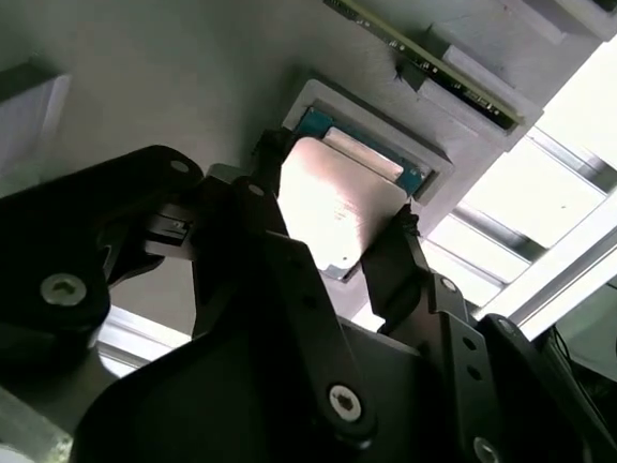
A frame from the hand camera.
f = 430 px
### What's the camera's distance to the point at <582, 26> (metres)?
0.113 m

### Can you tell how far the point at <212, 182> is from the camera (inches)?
4.5 in

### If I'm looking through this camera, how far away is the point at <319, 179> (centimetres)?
13.6 cm

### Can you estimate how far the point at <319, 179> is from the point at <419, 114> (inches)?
1.6 in

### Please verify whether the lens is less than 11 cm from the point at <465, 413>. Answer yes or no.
yes

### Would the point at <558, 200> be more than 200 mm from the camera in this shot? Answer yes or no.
no

